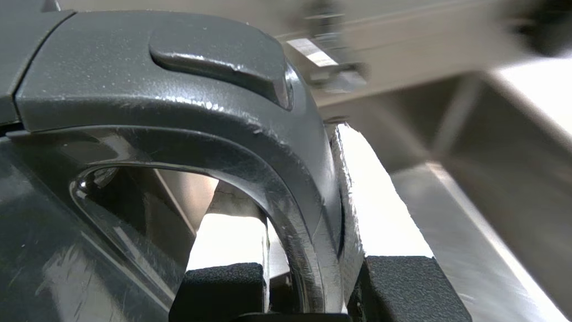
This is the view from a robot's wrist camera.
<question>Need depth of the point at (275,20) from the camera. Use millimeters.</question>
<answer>497 millimeters.</answer>
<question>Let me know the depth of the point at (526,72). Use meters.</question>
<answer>0.57 meters.</answer>
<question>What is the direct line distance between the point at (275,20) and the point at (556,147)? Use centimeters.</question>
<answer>41 centimeters.</answer>
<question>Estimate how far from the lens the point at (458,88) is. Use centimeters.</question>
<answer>57 centimeters.</answer>
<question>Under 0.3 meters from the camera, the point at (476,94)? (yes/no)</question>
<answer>No.</answer>
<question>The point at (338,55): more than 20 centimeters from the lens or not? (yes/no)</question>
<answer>Yes.</answer>
